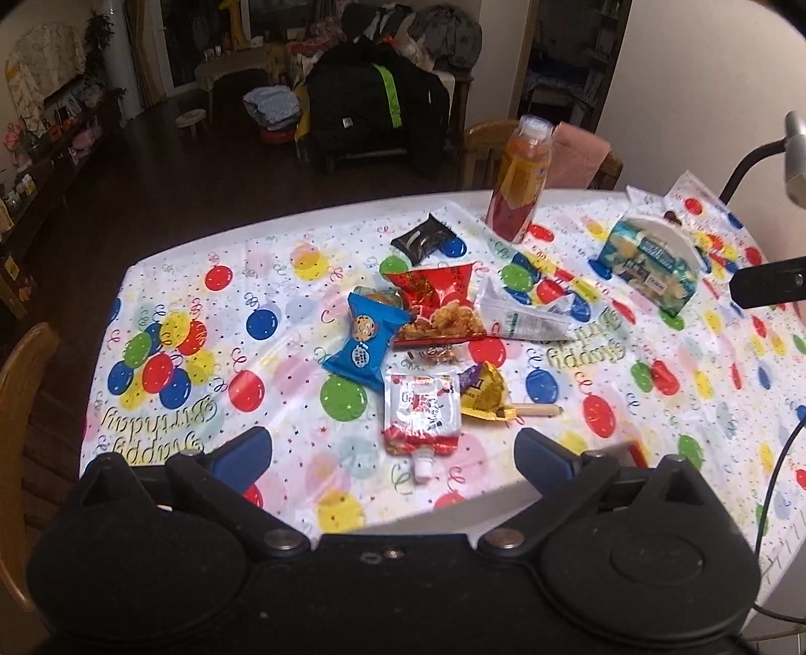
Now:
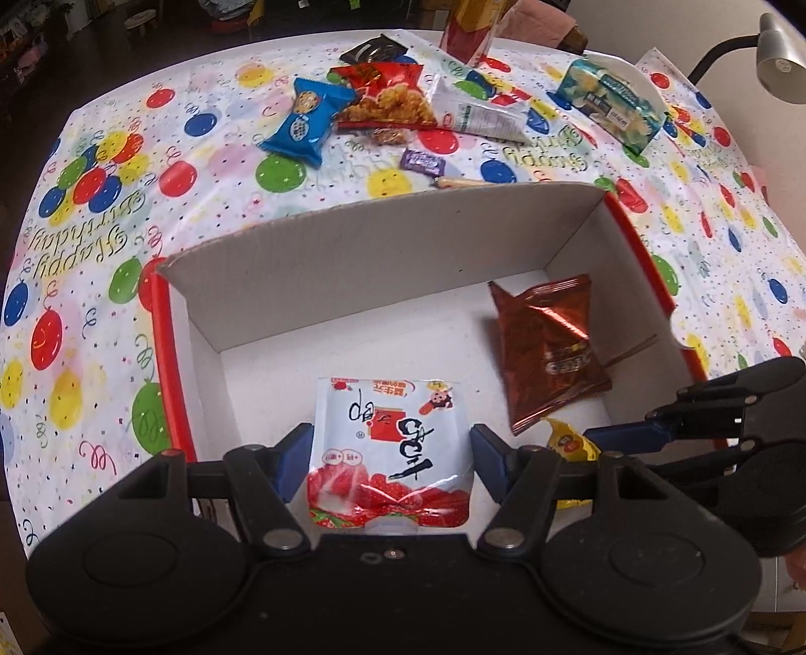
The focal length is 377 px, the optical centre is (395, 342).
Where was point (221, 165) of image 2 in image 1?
[287, 382]
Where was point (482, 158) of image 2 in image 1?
[528, 369]
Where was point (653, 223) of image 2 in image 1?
[683, 403]
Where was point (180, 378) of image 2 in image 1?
hidden
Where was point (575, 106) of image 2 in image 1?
[615, 273]
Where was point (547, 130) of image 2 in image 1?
[588, 315]
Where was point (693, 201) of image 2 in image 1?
[725, 353]
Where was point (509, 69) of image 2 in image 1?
[552, 237]
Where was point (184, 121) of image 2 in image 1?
[245, 317]
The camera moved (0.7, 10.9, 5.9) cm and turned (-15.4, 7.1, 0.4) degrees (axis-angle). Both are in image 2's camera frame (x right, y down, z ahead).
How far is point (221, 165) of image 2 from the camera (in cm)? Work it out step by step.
Match in image 1: (287, 382)
Lens distortion: too large to triangulate
Depth by eye ~ 29.8 cm
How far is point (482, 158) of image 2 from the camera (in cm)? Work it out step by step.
Match in image 1: (528, 369)
Lens distortion: too large to triangulate
Depth by eye ~ 34.7 cm
